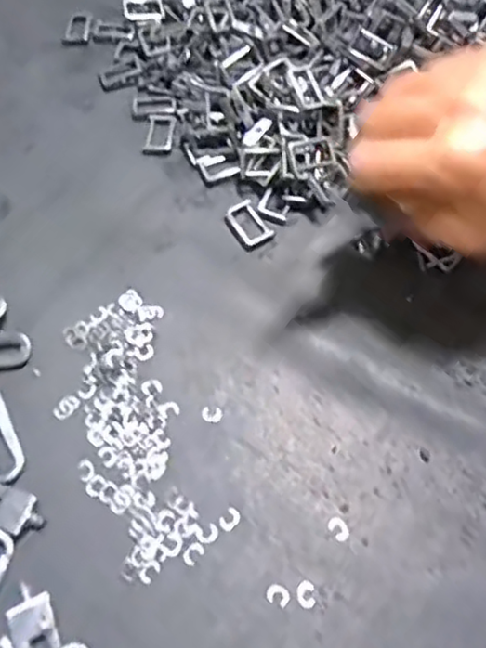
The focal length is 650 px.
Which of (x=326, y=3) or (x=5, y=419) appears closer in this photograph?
(x=5, y=419)

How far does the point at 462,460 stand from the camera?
29.0cm

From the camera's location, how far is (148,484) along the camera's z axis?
0.948 feet

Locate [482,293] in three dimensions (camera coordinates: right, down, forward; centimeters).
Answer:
(12.0, -1.5, 31.8)

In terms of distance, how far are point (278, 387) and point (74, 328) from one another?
0.324 feet

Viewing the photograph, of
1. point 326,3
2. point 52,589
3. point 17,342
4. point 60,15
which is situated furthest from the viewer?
point 60,15

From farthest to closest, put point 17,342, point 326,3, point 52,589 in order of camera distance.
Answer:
point 326,3
point 17,342
point 52,589

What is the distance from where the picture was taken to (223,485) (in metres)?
0.288

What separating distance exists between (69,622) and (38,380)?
96 mm

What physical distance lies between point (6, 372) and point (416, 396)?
184 millimetres

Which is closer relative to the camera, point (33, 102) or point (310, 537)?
point (310, 537)

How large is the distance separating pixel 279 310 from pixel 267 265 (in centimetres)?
2.6

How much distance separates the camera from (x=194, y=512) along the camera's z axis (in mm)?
285

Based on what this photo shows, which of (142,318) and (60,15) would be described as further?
(60,15)

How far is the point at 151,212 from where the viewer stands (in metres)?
0.344

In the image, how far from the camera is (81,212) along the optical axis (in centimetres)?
34.5

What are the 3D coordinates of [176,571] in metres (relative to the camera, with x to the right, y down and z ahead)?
(-0.024, 0.093, 0.276)

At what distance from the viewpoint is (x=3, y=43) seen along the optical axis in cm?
39.6

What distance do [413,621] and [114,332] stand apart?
0.564ft

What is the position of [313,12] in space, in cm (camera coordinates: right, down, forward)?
(4.1, -18.4, 35.4)

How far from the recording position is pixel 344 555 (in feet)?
0.906

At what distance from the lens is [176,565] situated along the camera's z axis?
0.910 ft

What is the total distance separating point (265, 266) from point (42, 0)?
25.4 cm
